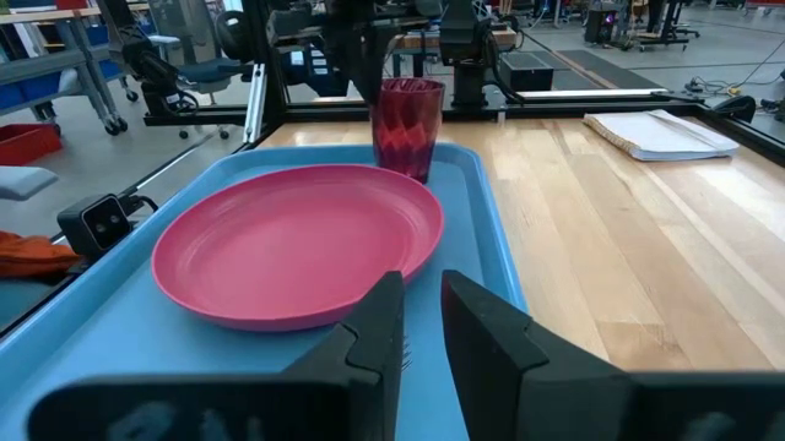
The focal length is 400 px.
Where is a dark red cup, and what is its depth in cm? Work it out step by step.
Pixel: (407, 109)
Edge pixels: (372, 118), (436, 134)
Size in the image = √((436 − 372)² + (134 − 118)²) = 66 px
Real size ≈ 7.3 cm
Distance from the camera = focal length × real size ÷ size in the image = 400 × 7.3 ÷ 66 = 44.2 cm
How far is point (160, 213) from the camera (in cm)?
41.0
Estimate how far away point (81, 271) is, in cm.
35.2
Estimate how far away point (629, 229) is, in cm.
38.5
